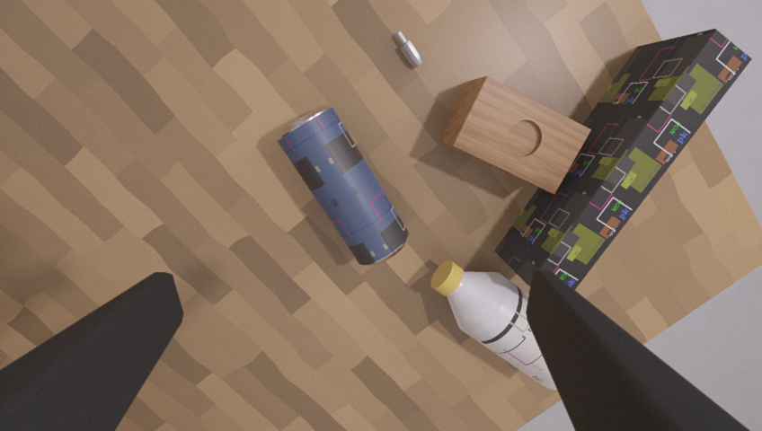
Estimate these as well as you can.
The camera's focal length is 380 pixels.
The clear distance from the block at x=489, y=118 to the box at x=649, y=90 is 0.012 m.
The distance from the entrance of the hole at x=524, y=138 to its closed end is 0.004 m.
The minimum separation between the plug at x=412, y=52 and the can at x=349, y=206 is 0.076 m.
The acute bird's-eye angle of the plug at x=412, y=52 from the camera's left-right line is 53 deg.
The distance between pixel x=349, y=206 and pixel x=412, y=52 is 0.138 m.
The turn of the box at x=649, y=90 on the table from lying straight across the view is 59 deg.
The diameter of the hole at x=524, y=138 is 0.028 m.
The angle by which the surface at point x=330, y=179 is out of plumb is 83 deg.
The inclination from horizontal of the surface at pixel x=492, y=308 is 33 deg.
